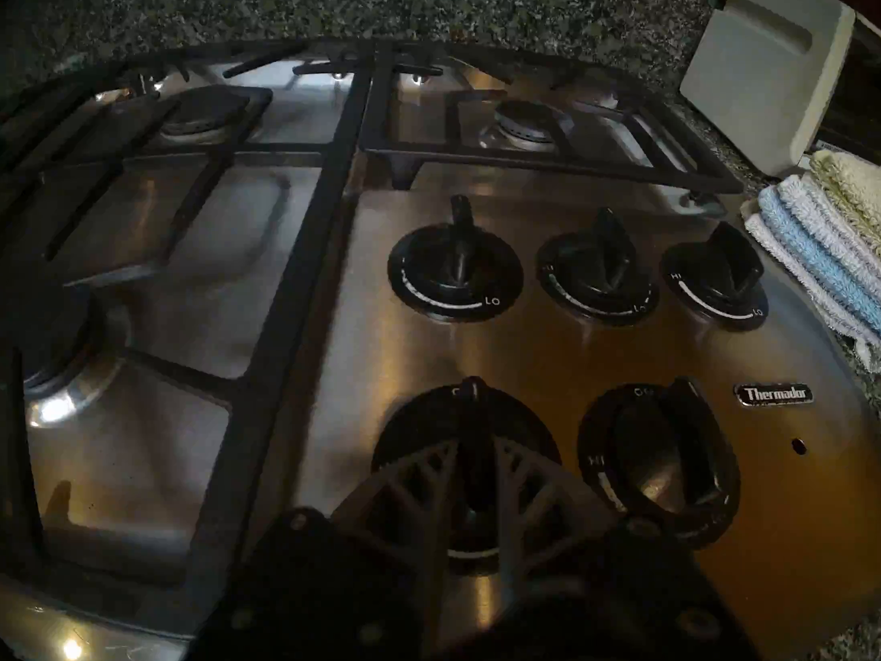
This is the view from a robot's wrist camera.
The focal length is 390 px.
How much is the width of the round black stove knob at (591, 273)? Report lengths in cm.
=> 4.2 cm
Where along the depth axis is the round black stove knob at (591, 273), counting from the camera? Report lengths in cm.
=> 19.3 cm
